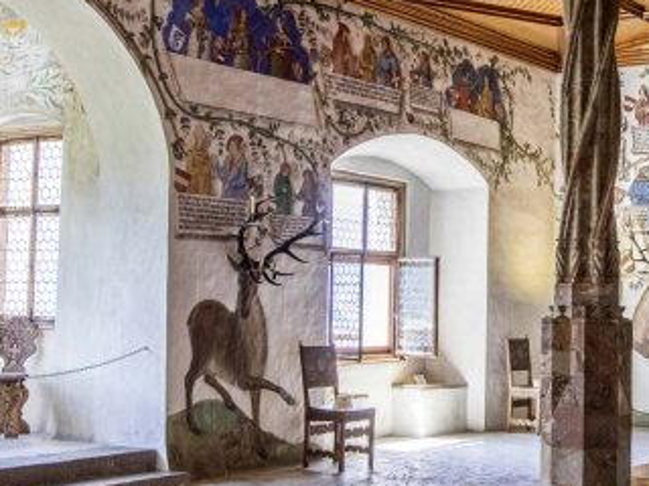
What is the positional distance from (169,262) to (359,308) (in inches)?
133

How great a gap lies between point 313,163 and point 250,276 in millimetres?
1025

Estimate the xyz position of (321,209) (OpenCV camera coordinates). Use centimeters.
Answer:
(1, -25, 989)

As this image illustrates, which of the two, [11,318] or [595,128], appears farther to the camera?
[11,318]

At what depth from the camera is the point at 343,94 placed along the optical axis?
33.0ft

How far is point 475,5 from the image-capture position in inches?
412

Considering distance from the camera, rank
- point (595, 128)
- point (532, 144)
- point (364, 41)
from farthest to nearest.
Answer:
point (532, 144)
point (364, 41)
point (595, 128)

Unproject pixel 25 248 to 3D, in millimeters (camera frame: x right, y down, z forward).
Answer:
(-2431, 42, 11675)

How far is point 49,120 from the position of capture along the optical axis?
1146cm

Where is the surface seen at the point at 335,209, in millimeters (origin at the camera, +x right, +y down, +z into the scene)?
(142, -301, 11765)

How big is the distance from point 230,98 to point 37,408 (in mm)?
2806

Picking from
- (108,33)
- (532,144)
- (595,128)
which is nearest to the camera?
(595,128)

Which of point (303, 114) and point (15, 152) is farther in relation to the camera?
point (15, 152)

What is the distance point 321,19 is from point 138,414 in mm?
3183

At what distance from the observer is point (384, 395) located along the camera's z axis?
38.7ft

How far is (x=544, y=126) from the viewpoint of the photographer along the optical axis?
40.8ft

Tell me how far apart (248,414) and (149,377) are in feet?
2.65

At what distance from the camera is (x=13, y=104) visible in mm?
11560

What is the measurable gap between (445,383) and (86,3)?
524 cm

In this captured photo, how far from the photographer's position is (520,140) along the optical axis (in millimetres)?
12042

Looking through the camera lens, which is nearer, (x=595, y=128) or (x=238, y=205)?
(x=595, y=128)

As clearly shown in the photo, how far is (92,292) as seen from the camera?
9.48 meters

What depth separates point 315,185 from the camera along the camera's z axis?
388 inches
